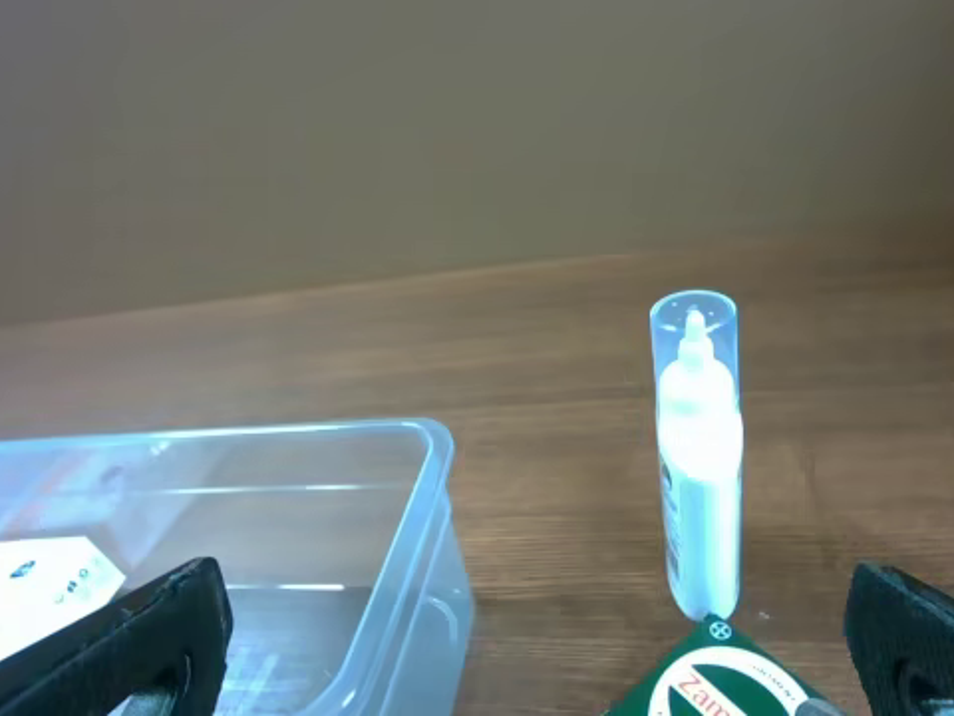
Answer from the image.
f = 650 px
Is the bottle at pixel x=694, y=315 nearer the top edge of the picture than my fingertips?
yes
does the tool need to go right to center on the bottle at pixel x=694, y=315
yes
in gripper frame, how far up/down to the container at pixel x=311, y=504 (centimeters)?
down by 11.5 centimeters
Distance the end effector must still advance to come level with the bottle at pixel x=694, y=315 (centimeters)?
12.7 centimeters
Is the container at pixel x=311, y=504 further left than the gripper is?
yes
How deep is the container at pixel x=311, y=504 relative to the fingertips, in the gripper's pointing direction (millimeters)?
170 millimeters
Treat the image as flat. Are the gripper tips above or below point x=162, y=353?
below
